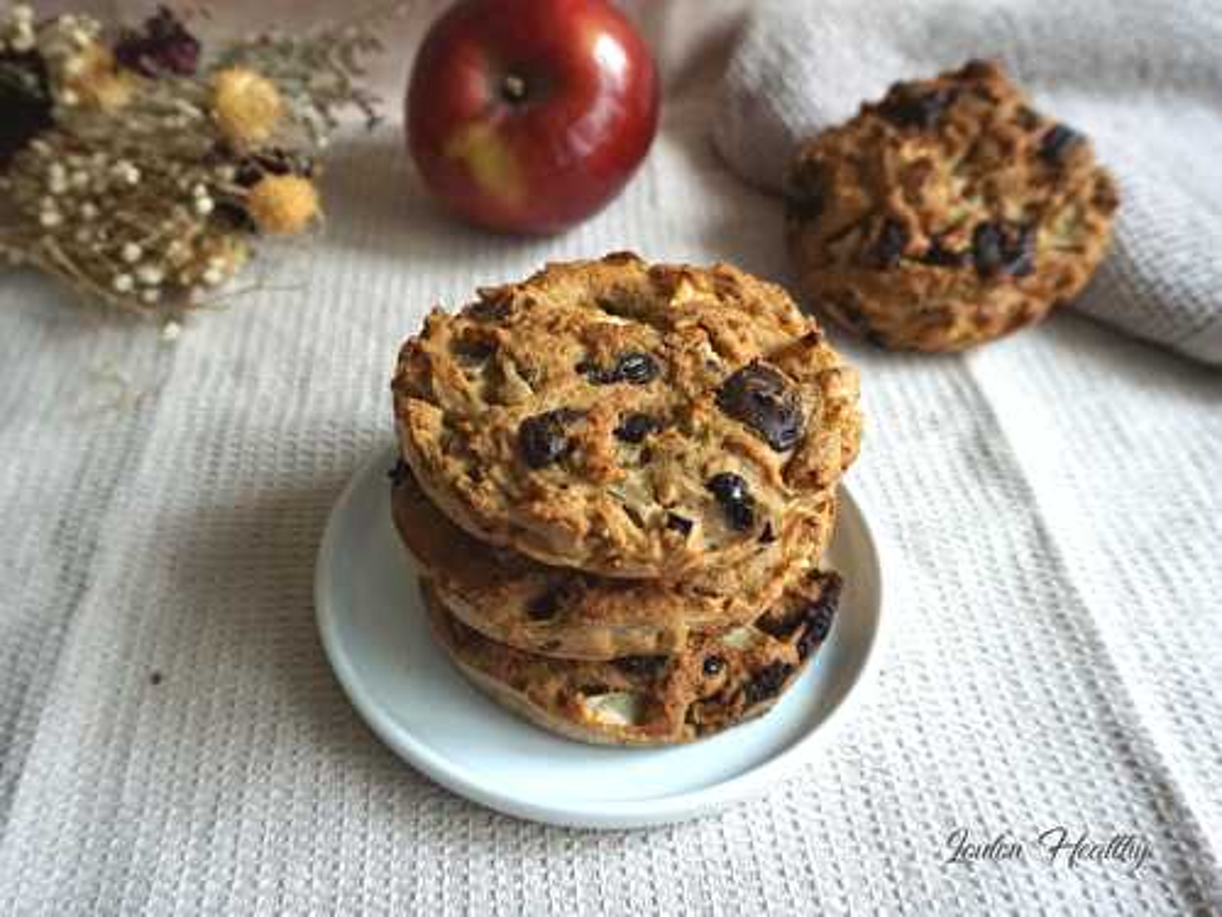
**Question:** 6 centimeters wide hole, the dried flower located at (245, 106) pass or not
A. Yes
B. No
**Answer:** A.

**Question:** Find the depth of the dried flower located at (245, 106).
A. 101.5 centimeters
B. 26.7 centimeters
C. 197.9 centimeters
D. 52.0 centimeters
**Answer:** D.

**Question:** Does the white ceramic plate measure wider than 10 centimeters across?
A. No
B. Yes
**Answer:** B.

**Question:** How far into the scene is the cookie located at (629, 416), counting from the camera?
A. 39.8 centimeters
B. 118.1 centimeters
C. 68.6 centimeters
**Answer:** A.

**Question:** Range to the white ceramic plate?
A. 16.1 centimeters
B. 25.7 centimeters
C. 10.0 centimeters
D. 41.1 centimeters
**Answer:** D.

